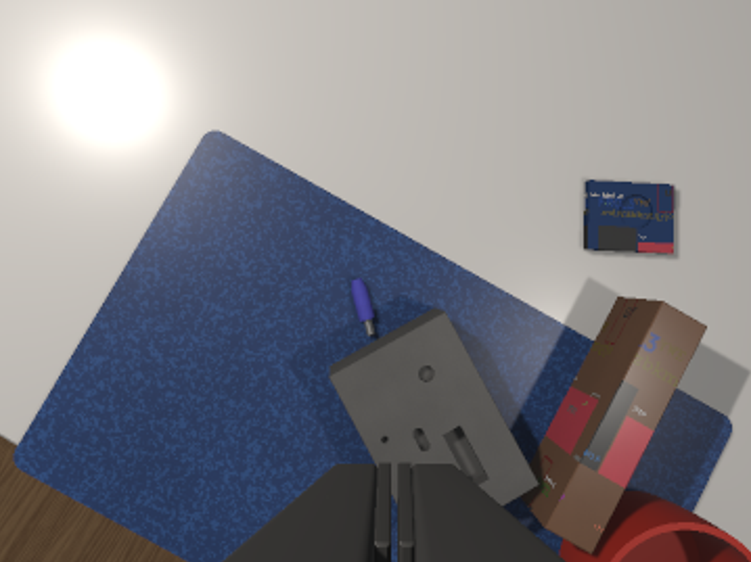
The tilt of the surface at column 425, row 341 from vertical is 89°.
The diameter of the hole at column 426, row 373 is 10 mm.
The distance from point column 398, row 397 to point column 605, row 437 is 123 mm.
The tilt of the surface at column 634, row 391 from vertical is 90°.
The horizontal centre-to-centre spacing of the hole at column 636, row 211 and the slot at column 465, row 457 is 198 mm.
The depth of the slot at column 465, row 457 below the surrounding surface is 14 mm.
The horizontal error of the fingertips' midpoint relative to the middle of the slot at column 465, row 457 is 102 mm.
